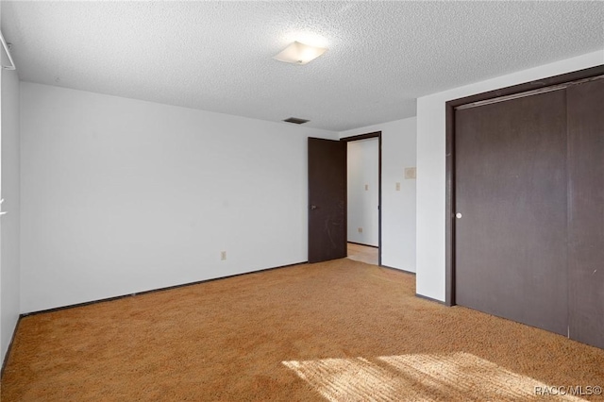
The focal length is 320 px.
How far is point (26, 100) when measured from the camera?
3.11 meters

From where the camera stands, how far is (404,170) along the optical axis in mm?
4766

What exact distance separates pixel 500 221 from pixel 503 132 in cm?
82

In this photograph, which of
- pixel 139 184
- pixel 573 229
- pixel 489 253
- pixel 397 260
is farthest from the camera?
pixel 397 260

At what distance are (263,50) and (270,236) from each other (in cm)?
299

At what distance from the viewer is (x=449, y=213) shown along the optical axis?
3.33 m

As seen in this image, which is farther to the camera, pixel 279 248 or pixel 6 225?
pixel 279 248

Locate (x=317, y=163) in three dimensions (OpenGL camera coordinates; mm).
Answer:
(258, 619, -5387)

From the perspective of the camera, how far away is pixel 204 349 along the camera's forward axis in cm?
244

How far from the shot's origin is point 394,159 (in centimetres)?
488

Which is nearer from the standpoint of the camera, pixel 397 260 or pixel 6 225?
pixel 6 225

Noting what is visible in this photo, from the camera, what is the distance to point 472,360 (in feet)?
7.41

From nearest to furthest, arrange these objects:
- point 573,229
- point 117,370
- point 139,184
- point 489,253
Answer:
point 117,370 < point 573,229 < point 489,253 < point 139,184

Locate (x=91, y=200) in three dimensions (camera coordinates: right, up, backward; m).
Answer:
(-2.24, 0.01, -3.44)

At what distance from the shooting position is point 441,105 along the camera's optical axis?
343cm

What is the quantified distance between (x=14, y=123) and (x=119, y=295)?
1.96 metres

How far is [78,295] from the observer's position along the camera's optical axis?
3.37m

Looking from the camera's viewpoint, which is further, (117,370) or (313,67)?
(313,67)

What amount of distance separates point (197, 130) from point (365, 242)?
4.40 m

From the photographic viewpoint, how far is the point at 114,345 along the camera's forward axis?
250 cm

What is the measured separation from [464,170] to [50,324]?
4.15 meters

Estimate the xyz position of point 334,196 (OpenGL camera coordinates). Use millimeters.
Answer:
(564, 74, -5621)

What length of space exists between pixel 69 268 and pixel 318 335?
8.63 ft
